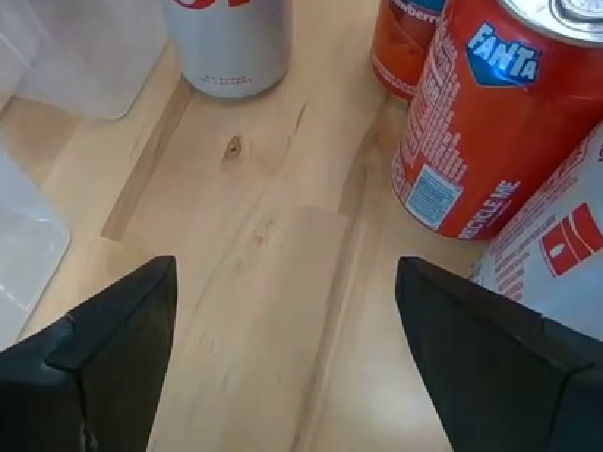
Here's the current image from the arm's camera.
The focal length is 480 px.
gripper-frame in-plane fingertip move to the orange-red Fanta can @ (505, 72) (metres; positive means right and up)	(+0.06, +0.04)
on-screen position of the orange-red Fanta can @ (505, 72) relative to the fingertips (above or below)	above
